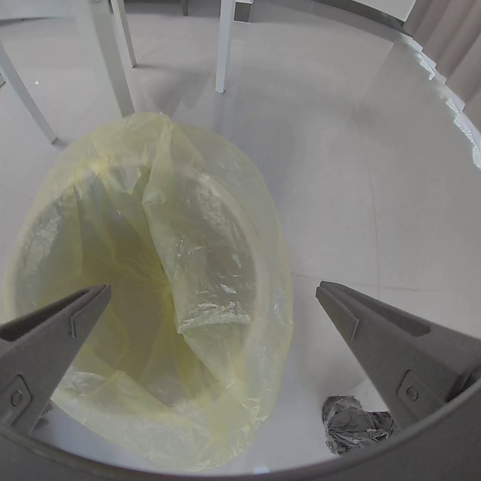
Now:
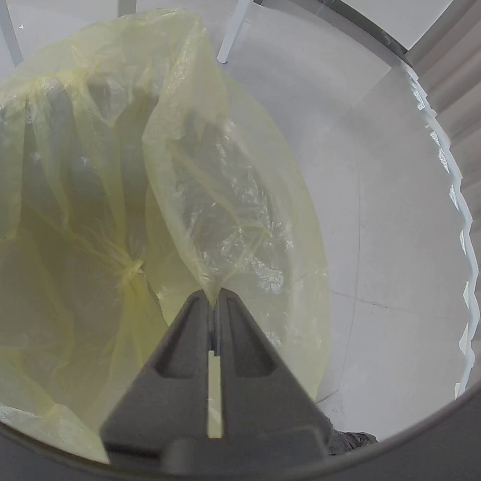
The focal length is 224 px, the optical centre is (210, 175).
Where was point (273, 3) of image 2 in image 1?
[261, 15]
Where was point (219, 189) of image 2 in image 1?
[199, 224]
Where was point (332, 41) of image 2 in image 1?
[326, 37]
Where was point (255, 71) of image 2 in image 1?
[253, 91]
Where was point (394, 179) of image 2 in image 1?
[408, 162]
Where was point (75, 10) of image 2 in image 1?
[85, 71]
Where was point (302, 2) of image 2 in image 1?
[289, 5]
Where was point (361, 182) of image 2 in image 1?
[372, 173]
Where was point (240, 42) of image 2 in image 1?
[235, 66]
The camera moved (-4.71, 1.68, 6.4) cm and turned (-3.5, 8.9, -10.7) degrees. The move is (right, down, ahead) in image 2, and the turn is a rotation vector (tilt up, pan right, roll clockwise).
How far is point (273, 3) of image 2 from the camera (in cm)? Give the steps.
Same point in image 1: (261, 15)
Lens distortion: too large to triangulate
Depth ~ 92.8 cm
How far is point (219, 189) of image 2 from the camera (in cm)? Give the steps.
Same point in image 1: (199, 224)
Lens distortion: small
With the camera's turn undone = (199, 224) rotated by (3.5, -8.9, 10.7) degrees = (156, 205)
Disparity in x = 156 - 219 = -63 px
Pixels from centre = 156 - 210 = -54 px
Depth = (focal length * move right - pixels from centre * move ahead) / disparity = (224 * (-4.71) - (-54) * 6.4) / (-63) = (-1055.04 - (-345.6)) / (-63) = -709.44 / (-63) = 11.3 cm
